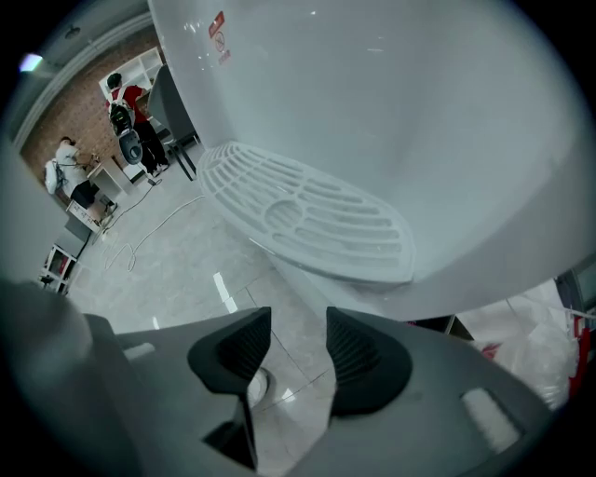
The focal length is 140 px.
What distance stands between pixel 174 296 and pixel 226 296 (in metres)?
0.303

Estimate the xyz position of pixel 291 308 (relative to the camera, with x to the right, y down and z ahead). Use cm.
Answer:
(-1.7, 24.3, 45.8)

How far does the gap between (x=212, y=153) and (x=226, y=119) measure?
4.2cm

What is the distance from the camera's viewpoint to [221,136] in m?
0.138

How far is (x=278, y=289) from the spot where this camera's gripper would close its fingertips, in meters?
0.419

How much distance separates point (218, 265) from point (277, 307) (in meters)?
0.330

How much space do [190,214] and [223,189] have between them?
969 millimetres

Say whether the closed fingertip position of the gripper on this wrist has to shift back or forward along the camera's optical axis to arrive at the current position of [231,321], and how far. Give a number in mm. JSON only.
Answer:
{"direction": "back", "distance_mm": 35}

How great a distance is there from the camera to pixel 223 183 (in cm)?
9.8

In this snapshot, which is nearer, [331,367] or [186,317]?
[331,367]

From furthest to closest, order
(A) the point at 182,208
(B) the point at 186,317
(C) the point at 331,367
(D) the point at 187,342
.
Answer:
(A) the point at 182,208
(B) the point at 186,317
(C) the point at 331,367
(D) the point at 187,342

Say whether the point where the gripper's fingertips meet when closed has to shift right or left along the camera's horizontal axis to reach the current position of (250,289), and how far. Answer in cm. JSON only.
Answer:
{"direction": "left", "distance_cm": 17.4}

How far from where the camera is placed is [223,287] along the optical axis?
1.712 feet

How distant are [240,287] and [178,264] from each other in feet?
1.359

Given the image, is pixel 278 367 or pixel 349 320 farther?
pixel 278 367

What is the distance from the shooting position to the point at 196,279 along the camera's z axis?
1.807 feet

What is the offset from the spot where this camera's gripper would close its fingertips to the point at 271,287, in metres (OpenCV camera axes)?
(-0.088, 0.128, 0.399)

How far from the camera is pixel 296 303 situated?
466 millimetres

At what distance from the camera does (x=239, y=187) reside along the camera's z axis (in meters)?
0.091

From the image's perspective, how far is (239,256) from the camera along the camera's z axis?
591 millimetres

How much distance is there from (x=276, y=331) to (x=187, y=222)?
0.829 m

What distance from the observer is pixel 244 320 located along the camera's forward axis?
0.075 m

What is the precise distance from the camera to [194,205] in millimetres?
843

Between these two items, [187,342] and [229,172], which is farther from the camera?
[229,172]

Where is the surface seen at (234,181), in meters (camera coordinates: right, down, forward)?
(-0.047, -0.044, 0.096)

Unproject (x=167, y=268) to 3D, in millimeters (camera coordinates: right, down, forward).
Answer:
(-706, 162, 593)

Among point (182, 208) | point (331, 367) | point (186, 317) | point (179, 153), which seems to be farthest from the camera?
point (179, 153)
